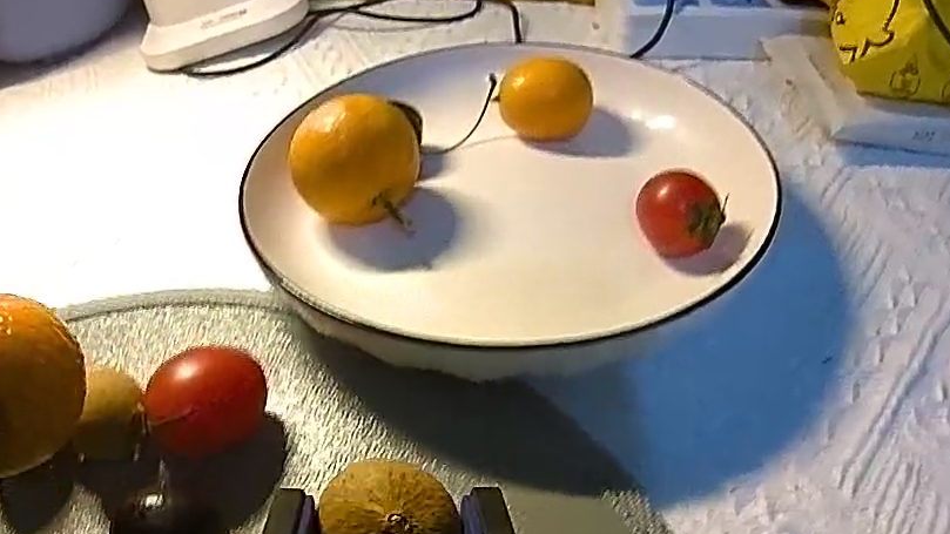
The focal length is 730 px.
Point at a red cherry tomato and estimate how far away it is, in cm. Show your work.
Pixel: (208, 391)
Opposite edges: (148, 419), (266, 379)
Size in pixels = √((266 - 148)² + (419 - 379)²) = 125 px
Actual size ≈ 3.2 cm
Depth = focal length × actual size / size in pixels = 730 × 3.2 / 125 = 18.7 cm
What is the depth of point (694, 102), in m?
0.247
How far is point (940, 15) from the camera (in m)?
0.209
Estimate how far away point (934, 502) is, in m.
0.147
